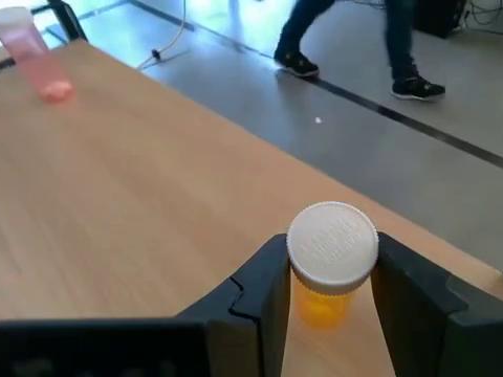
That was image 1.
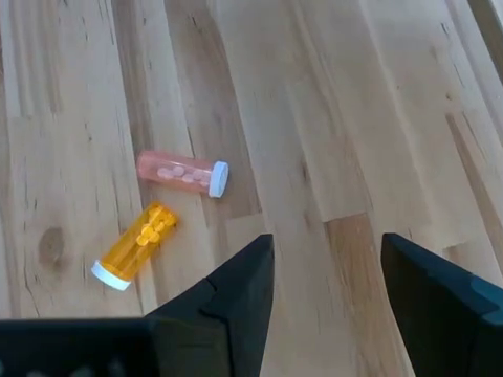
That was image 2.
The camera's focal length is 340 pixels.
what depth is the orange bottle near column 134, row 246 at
9.3 inches
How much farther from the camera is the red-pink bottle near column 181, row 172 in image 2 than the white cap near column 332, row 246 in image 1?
6.5 inches
